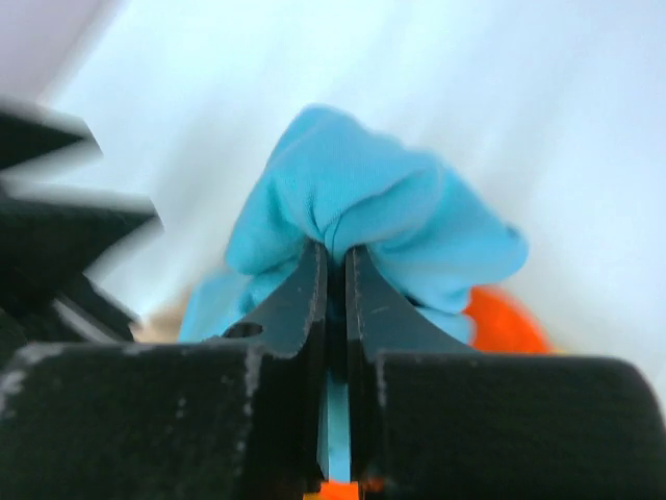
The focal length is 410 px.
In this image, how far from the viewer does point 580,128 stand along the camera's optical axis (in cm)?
48.8

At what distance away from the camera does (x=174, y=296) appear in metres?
0.489

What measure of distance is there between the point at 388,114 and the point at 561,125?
214 mm

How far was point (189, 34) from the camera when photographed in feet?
1.839

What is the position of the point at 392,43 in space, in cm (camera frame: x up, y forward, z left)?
(28.2, 56.5, -7.8)

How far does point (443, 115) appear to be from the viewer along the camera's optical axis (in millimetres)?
519

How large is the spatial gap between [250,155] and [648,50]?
1.748 feet

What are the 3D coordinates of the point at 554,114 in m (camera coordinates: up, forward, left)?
(0.162, 0.499, -0.271)

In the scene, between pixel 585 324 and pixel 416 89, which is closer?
pixel 585 324

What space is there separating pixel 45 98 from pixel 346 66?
41.0 cm

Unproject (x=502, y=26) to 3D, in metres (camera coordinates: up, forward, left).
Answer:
(0.299, 0.550, -0.227)

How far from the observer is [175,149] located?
560 millimetres

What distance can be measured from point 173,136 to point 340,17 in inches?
11.81

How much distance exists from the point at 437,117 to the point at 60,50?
50.3cm

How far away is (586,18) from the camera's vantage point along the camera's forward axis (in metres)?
0.537

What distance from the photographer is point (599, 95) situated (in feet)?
1.637

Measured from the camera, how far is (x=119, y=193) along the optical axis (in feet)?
1.803

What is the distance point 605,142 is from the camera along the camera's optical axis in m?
0.478

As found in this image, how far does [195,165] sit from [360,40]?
293 mm

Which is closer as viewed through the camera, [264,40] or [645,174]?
[645,174]
